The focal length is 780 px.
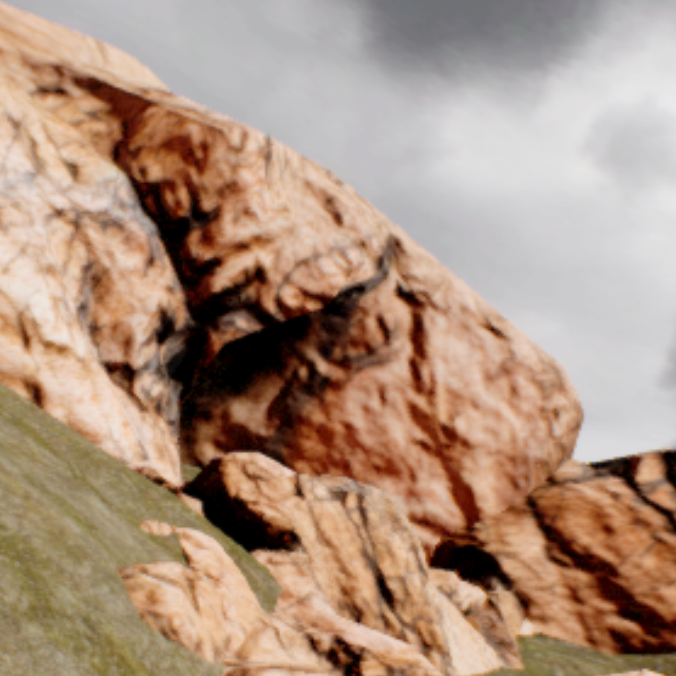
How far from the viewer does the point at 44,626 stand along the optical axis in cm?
966

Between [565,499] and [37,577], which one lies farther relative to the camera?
[565,499]

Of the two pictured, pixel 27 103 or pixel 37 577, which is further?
pixel 27 103

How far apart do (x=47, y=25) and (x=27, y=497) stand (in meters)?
34.0

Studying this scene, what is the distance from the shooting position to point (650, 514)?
3677 centimetres

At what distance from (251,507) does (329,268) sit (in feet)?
52.2

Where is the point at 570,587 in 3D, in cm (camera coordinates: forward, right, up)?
(3329, 1006, -1095)

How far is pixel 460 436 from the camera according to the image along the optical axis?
3758 cm

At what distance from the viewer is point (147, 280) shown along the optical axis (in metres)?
30.0

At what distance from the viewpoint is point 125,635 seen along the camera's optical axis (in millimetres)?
10743

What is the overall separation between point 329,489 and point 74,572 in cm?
1231

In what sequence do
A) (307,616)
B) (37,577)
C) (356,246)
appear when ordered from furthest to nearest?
1. (356,246)
2. (307,616)
3. (37,577)

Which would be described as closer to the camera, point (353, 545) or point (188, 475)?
point (353, 545)

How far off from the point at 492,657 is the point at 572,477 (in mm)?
16220

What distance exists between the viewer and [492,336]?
40.8m

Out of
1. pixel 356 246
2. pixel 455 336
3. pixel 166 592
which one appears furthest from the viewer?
pixel 455 336

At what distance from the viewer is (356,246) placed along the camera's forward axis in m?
36.1

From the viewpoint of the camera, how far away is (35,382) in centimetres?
2303

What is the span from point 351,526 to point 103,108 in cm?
2172

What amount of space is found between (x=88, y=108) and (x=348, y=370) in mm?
15743

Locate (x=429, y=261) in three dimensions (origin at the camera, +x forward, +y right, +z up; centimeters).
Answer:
(4060, 445, 355)

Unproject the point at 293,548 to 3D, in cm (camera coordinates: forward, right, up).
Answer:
(2055, -125, -578)

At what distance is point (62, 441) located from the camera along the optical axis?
1875 cm
